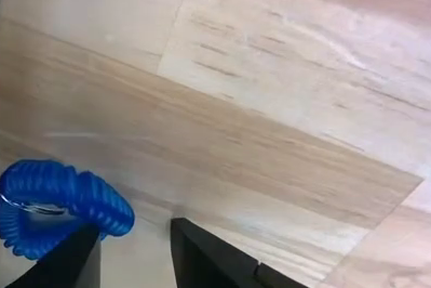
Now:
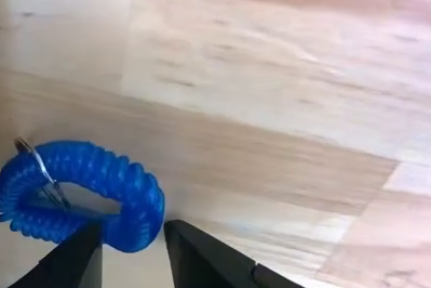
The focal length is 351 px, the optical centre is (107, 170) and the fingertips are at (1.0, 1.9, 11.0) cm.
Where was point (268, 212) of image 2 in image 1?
[282, 215]
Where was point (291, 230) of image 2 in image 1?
[301, 236]
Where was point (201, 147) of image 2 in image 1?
[229, 140]
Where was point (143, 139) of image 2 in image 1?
[171, 124]
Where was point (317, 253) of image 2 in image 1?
[323, 263]
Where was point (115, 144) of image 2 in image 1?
[141, 126]
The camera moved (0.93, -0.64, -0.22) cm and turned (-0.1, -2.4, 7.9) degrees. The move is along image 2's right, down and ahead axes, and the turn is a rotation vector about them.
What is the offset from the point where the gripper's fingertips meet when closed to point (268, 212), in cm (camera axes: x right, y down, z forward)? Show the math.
Same point in image 1: (282, 215)
Lens distortion: small
Corrected for the turn = (282, 215) rotated by (0.1, 2.4, -7.9) degrees = (305, 189)
Parallax in x = 305 − 268 = 37 px
Pixels from centre = 305 − 107 = 198 px
Depth = (focal length × move right − pixels from centre × move ahead) ÷ parallax = (351 × 0.93 − 198 × (-0.22)) ÷ 37 = (326.43 − (-43.56)) ÷ 37 = 369.99 ÷ 37 = 10.0 cm
Right of the camera = (x − centre x) × depth ÷ focal length = (268 − 107) × 10.0 ÷ 351 = 4.6 cm
Down from the camera = (y − centre y) × depth ÷ focal length = (212 − 170) × 10.0 ÷ 351 = 1.2 cm
From the fingertips = (right, down, depth) − fingertips = (4.6, 1.2, 10.0) − (1.0, 1.9, 11.0) = (3.6, -0.7, -1.0) cm
Would closing now pinch that exact spot? maybe
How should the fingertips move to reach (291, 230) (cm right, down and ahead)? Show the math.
Same point in image 1: (301, 236)
Lens distortion: small
Corrected for the turn = (301, 236) rotated by (0.1, 2.4, -7.9) degrees = (328, 208)
Parallax in x = 328 − 291 = 37 px
Pixels from centre = 328 − 107 = 221 px
Depth = (focal length × move right − pixels from centre × move ahead) ÷ parallax = (351 × 0.93 − 221 × (-0.22)) ÷ 37 = (326.43 − (-48.62)) ÷ 37 = 375.05 ÷ 37 = 10.1 cm
Right of the camera = (x − centre x) × depth ÷ focal length = (291 − 107) × 10.1 ÷ 351 = 5.3 cm
Down from the camera = (y − centre y) × depth ÷ focal length = (230 − 170) × 10.1 ÷ 351 = 1.7 cm
From the fingertips = (right, down, depth) − fingertips = (5.3, 1.7, 10.1) − (1.0, 1.9, 11.0) = (4.3, -0.2, -0.9) cm
Would closing now pinch that exact spot? maybe
